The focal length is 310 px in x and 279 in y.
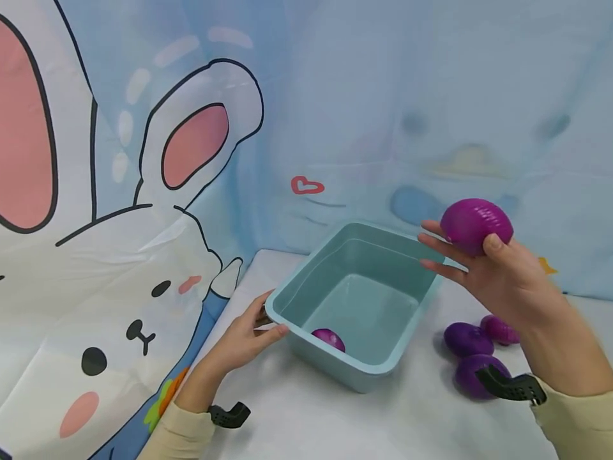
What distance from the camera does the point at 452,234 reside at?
375mm

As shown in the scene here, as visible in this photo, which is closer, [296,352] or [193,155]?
[193,155]

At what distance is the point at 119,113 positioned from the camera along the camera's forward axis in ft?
1.241

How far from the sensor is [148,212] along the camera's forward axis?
436 mm

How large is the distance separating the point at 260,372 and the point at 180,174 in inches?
17.52

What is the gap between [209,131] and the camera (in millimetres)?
527

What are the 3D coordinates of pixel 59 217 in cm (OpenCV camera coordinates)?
(-26.6, -1.5, 31.2)

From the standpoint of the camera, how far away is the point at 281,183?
0.665m

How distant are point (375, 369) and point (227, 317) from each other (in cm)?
40.3

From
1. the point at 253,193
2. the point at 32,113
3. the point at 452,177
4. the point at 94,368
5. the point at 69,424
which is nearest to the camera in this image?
the point at 32,113

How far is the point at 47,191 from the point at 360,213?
0.542 meters

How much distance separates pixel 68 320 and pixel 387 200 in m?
0.571

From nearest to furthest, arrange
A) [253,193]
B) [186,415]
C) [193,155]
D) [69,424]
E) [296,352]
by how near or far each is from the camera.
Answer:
[69,424] → [186,415] → [193,155] → [296,352] → [253,193]

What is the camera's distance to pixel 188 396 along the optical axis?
448mm

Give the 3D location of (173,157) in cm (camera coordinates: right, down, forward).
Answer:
(-21.1, -12.7, 47.6)

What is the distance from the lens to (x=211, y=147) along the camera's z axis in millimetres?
541

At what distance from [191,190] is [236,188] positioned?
6.53 inches

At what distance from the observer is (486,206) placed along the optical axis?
366mm

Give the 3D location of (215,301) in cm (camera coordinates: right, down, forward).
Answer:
(-21.1, 18.4, 70.5)

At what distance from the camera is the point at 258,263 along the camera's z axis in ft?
2.807

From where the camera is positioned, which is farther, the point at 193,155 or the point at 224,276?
the point at 224,276

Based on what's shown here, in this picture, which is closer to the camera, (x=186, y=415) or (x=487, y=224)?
(x=487, y=224)

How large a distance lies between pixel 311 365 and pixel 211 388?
0.726ft
